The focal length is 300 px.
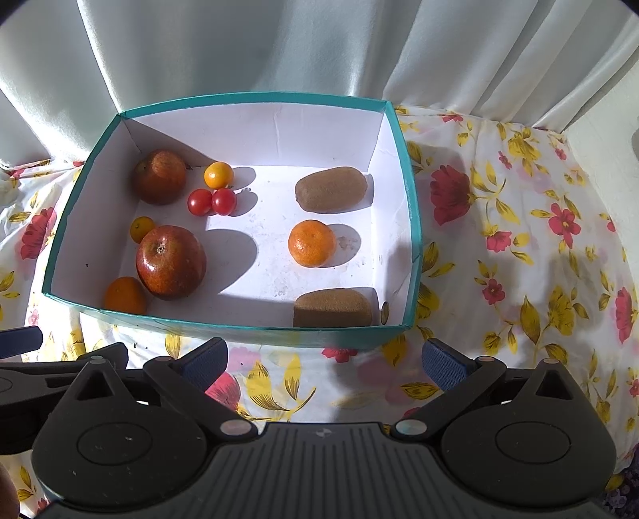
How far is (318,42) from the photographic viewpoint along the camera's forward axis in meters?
0.264

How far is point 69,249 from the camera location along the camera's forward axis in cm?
19.9

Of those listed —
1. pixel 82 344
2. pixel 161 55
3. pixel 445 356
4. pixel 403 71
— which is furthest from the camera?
pixel 403 71

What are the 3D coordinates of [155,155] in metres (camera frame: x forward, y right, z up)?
(0.268, -0.181, 0.123)

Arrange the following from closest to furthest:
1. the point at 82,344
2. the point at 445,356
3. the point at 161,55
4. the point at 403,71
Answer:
the point at 445,356 < the point at 161,55 < the point at 82,344 < the point at 403,71

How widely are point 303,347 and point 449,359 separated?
177 mm

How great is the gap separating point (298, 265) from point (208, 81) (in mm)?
251

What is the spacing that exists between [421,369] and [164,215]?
32.1cm

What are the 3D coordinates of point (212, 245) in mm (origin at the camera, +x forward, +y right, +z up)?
(297, -116, 25)

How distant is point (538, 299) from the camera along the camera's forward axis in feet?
0.955

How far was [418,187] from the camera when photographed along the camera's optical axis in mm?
330

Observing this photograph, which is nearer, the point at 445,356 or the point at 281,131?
the point at 445,356

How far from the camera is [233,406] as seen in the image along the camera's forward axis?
24.5 centimetres

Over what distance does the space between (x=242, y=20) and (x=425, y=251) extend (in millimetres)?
320

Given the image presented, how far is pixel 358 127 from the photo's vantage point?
0.271 m

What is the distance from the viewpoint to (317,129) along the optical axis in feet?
0.912

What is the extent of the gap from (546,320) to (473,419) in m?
0.329

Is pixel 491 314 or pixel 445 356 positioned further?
pixel 491 314

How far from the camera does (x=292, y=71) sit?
0.305 metres

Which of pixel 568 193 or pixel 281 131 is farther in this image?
pixel 568 193

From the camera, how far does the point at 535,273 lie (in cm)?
30.2

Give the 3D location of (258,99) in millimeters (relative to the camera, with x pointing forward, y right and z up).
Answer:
(242, -60, 159)

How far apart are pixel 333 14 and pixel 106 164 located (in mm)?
286
